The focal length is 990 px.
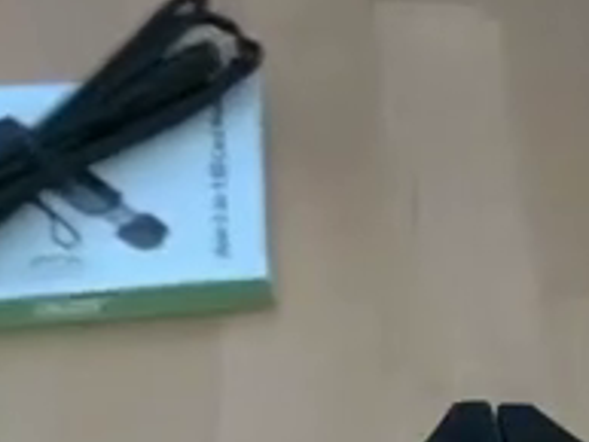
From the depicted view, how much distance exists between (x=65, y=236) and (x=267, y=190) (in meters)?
0.066

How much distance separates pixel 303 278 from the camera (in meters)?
0.304

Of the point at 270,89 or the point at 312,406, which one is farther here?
the point at 270,89

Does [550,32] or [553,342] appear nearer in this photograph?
[553,342]

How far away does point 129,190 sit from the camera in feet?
1.010

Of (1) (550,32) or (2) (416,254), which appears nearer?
(2) (416,254)

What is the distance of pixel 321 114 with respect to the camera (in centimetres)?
34.4

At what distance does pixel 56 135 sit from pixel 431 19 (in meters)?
0.150

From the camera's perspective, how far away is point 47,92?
0.334 m

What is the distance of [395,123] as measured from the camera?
340 mm

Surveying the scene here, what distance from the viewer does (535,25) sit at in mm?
366

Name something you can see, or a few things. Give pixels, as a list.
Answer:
- black cable (83, 126)

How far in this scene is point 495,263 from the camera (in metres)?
0.304

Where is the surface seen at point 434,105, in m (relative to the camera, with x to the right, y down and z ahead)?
(0.049, -0.040, 0.345)

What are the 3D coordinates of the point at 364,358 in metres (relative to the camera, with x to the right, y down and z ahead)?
(0.021, 0.040, 0.286)

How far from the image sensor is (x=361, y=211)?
0.318 meters

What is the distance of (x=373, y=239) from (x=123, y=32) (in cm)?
13.0

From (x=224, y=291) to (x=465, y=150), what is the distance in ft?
0.323
